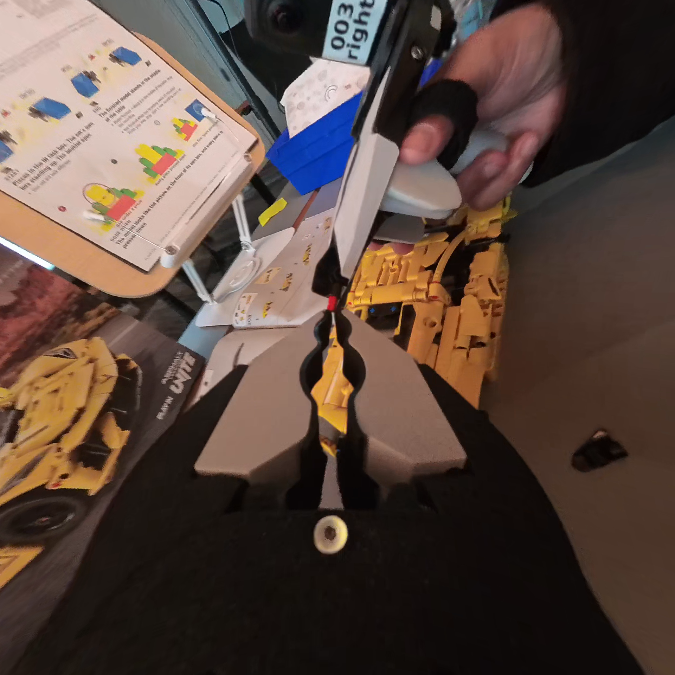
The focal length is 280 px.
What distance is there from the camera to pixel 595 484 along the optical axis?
0.137m

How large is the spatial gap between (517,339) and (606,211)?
0.124 m

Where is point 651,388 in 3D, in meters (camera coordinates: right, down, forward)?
(0.161, 0.026, 0.145)

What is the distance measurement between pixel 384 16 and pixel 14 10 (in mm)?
478

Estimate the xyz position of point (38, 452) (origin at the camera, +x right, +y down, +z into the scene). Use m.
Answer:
(-0.291, 0.112, 0.276)

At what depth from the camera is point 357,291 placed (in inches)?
8.35

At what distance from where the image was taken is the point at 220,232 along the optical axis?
3.039 m

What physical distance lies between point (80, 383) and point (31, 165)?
24.3 centimetres

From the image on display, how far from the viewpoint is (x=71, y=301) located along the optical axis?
31.7 centimetres

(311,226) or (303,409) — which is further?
(311,226)

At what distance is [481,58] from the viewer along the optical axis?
137 mm

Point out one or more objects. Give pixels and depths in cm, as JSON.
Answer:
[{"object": "yellow model", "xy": [431, 317], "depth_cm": 17.4}]

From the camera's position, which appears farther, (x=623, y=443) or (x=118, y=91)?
(x=118, y=91)

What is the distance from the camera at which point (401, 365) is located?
95 millimetres

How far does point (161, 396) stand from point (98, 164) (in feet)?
0.959

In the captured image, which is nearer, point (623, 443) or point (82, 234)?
point (623, 443)

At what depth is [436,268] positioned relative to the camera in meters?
0.186

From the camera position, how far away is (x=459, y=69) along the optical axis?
0.452 ft
